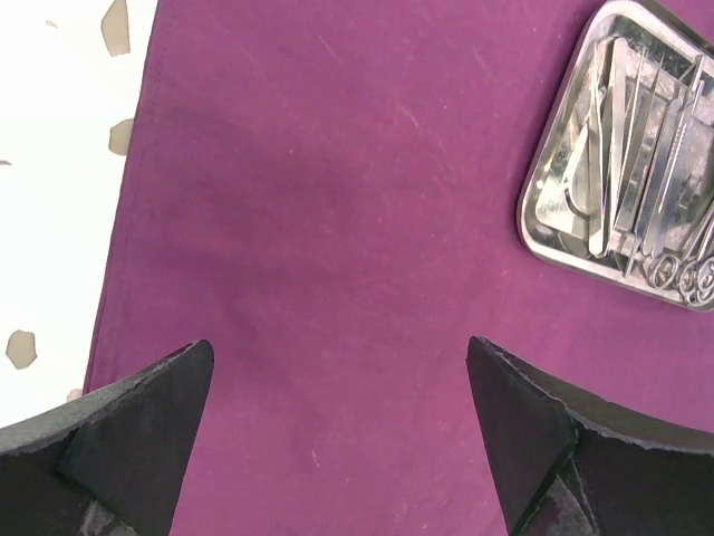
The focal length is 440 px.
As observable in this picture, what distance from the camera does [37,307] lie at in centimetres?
20.1

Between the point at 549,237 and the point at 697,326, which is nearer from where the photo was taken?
the point at 549,237

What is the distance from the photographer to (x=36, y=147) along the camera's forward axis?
184 millimetres

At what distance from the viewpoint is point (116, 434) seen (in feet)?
0.288

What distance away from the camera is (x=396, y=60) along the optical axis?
0.735 feet

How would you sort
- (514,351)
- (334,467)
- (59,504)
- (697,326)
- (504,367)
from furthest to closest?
(697,326), (514,351), (334,467), (504,367), (59,504)

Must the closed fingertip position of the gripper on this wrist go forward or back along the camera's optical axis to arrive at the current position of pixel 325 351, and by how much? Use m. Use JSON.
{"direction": "forward", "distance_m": 0.110}

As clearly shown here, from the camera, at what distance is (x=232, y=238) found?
221 millimetres

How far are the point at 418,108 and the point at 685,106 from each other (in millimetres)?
209

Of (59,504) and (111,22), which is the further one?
(111,22)

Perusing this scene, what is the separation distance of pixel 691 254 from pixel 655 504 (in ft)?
1.205

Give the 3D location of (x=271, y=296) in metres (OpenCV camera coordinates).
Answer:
(-0.050, 0.013, 0.236)

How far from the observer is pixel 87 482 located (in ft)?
0.257

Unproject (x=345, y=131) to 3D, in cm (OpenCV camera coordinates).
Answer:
(-1.0, -7.3, 22.5)

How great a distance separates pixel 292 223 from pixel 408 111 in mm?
87

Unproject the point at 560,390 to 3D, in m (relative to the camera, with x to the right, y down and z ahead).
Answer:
(0.044, 0.026, 0.096)

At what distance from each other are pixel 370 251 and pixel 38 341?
0.171m

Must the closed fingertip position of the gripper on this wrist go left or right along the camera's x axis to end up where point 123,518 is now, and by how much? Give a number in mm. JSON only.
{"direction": "left", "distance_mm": 42}

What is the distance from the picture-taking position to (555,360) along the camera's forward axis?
32.7cm

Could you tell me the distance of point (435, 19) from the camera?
0.226 meters

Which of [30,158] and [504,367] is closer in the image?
[504,367]

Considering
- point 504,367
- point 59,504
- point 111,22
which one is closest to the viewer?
point 59,504

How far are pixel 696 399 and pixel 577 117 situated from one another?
12.48 inches

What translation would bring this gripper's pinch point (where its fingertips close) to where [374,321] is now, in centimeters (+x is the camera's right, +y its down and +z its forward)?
(1.4, 0.5, 11.5)

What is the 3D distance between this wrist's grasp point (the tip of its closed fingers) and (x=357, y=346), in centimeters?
11.8

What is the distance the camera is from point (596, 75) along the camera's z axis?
26.8cm

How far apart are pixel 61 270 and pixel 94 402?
14.1 cm
